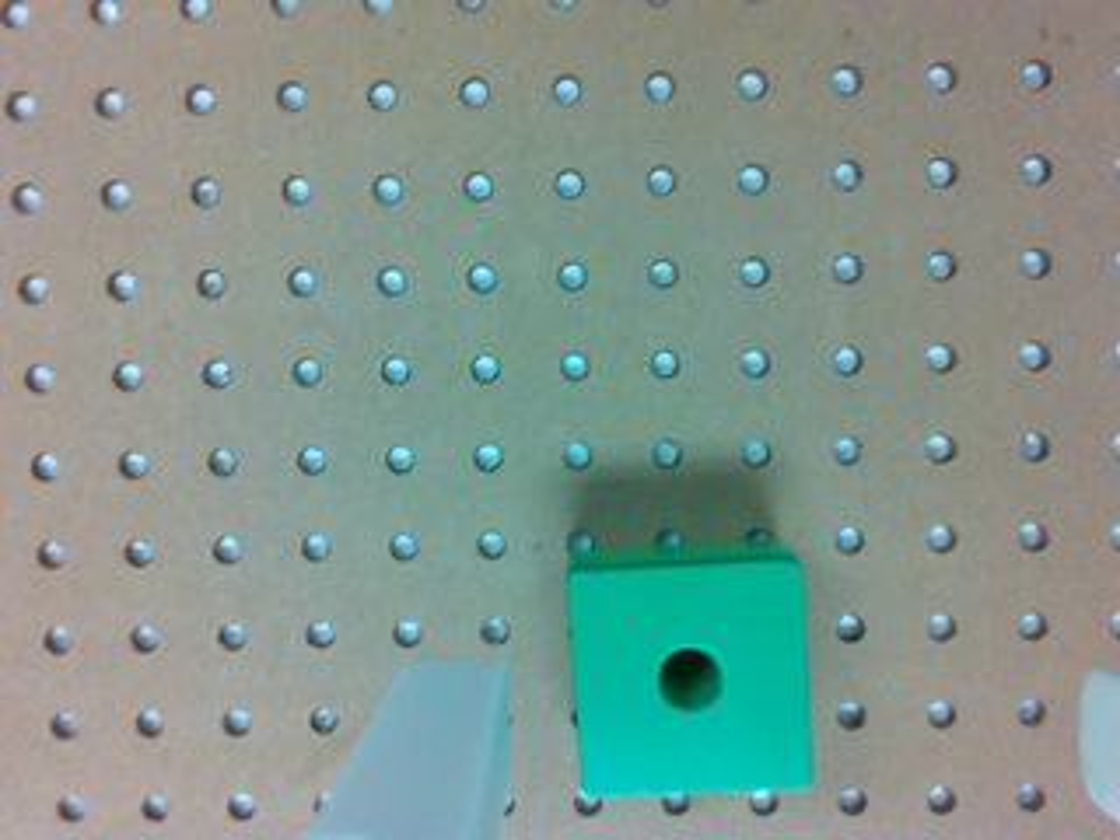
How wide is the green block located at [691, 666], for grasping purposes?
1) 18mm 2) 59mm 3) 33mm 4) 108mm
2
